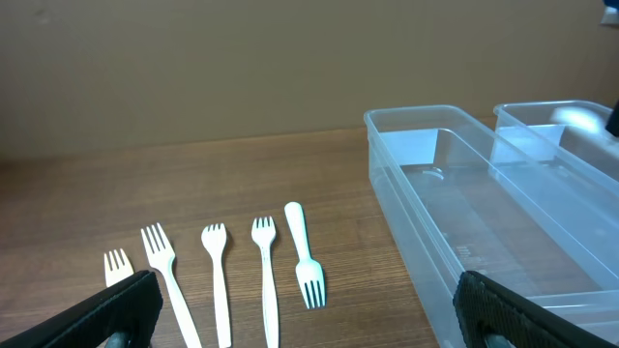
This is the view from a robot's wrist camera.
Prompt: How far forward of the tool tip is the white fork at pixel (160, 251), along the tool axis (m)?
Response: 0.211

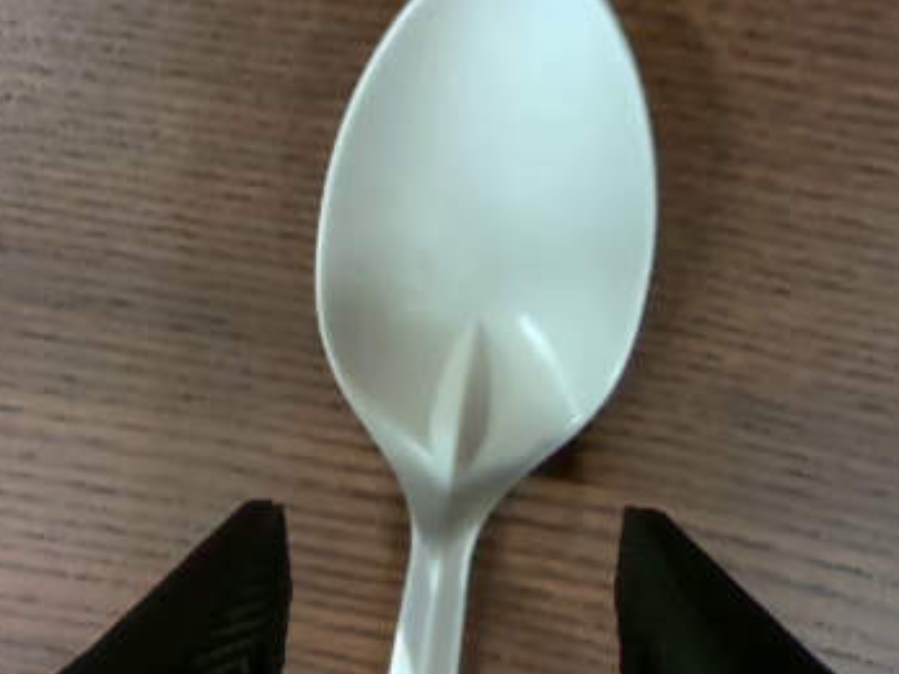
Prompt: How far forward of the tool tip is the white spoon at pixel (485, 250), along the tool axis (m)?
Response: 0.013

